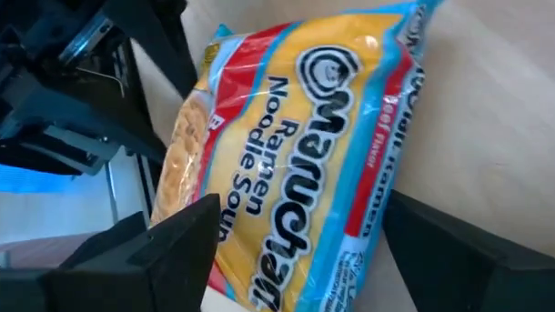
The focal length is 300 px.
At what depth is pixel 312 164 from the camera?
0.09 m

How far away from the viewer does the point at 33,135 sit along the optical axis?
177 mm

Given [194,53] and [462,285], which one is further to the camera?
[194,53]

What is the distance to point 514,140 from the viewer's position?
7.8 cm

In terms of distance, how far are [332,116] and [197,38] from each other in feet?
0.49

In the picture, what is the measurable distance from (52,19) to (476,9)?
181mm

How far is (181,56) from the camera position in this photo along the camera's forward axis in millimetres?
155

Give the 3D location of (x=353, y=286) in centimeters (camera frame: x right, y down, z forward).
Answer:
(2.3, 3.9, 8.8)

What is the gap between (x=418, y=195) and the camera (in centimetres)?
9.2

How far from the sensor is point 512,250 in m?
0.06

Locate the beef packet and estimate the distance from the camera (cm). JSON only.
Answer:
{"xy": [295, 166], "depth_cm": 9.2}

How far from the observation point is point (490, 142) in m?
0.08

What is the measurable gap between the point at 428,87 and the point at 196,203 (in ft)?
0.27

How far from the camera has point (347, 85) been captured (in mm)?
87

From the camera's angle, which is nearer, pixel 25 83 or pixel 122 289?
pixel 122 289

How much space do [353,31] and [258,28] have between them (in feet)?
0.27

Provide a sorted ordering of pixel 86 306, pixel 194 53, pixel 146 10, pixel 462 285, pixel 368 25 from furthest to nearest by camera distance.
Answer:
pixel 194 53 → pixel 146 10 → pixel 368 25 → pixel 462 285 → pixel 86 306

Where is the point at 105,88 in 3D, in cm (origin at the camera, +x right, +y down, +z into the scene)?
(-9.7, -3.8, 16.6)
